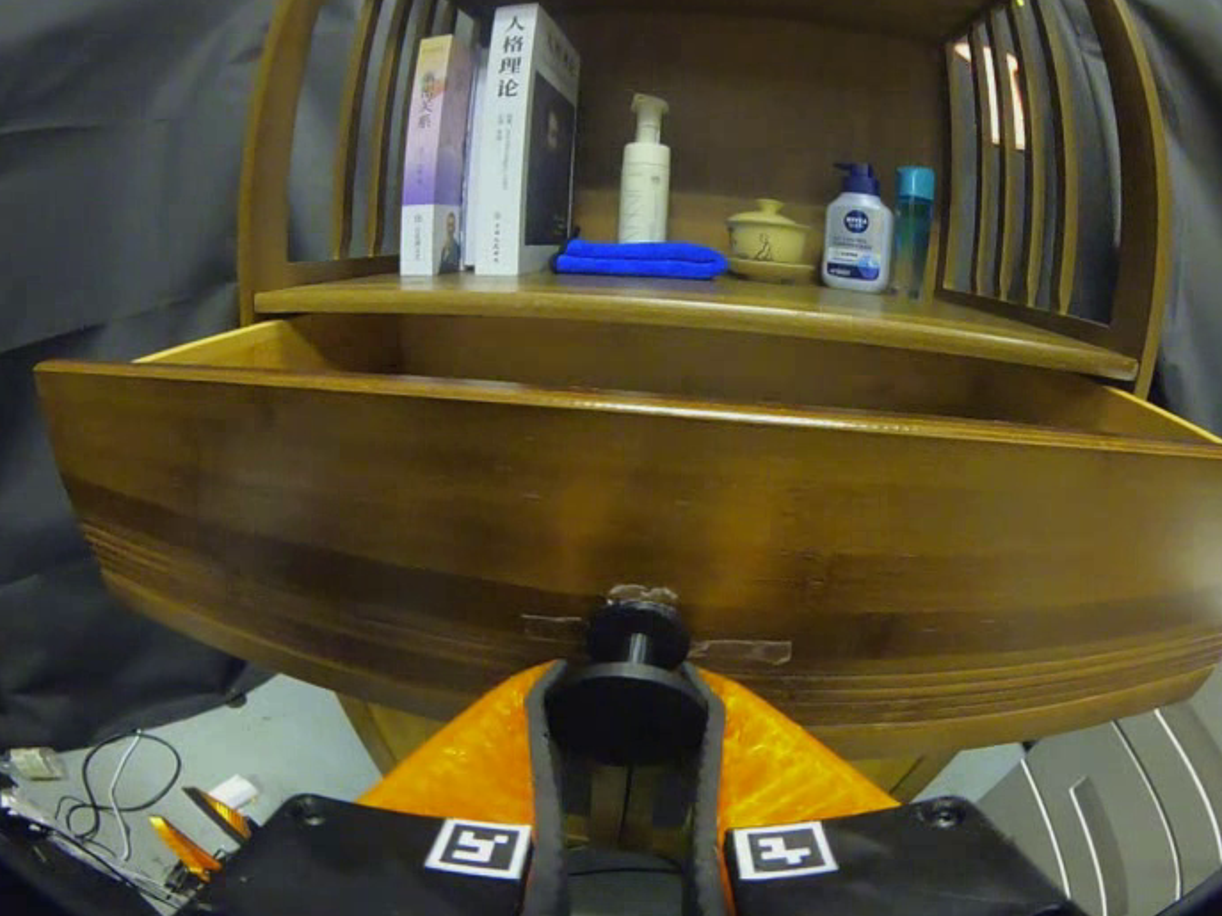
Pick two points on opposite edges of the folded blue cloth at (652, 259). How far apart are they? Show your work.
Actual size: about 13.8 cm
Endpoints: (554, 257), (726, 262)
Size in the image = sqrt((726 - 554)^2 + (262 - 257)^2) = 172 px
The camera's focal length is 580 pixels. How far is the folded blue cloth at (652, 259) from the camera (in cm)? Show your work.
Distance from the camera = focal length * actual size / size in the image = 580 * 13.8 / 172 = 46.5 cm
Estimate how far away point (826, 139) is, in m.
0.53
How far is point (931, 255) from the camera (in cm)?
54.7
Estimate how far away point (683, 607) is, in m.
0.15
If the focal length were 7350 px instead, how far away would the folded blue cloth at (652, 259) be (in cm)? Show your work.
Distance from the camera = focal length * actual size / size in the image = 7350 * 13.8 / 172 = 589.7 cm
